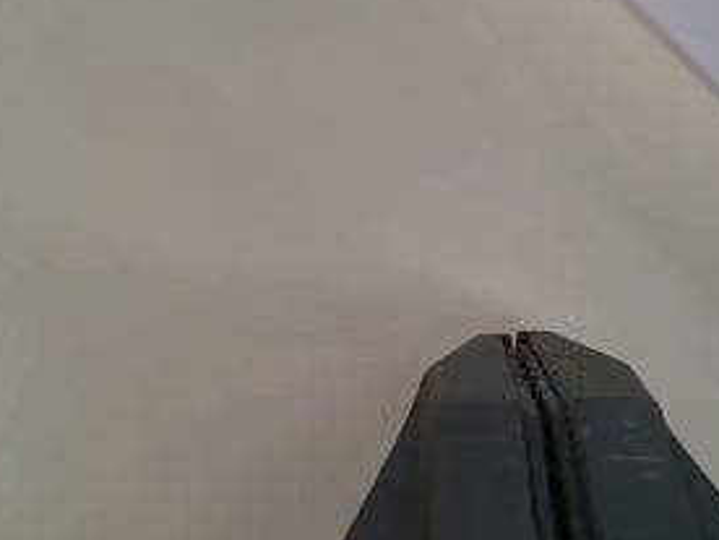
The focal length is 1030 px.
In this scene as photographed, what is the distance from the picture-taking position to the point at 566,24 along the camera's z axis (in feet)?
0.396

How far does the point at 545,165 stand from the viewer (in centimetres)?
11.4

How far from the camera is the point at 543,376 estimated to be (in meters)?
0.081

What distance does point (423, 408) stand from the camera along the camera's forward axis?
77 millimetres

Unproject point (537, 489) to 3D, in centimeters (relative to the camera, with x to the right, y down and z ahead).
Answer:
(1.2, 1.5, 6.7)

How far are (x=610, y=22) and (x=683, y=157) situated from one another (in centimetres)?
1.9

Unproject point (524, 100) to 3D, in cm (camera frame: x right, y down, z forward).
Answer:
(1.9, -1.9, 11.6)

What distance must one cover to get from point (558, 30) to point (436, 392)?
0.059 meters

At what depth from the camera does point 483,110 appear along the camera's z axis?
0.378 ft

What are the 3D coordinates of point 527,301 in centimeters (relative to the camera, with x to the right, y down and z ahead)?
(1.8, 0.3, 10.8)

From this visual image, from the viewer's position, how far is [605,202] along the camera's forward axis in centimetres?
11.3

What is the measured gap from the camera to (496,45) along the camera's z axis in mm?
119

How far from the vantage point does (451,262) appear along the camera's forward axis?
0.108 meters

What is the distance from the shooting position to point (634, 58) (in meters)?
0.120
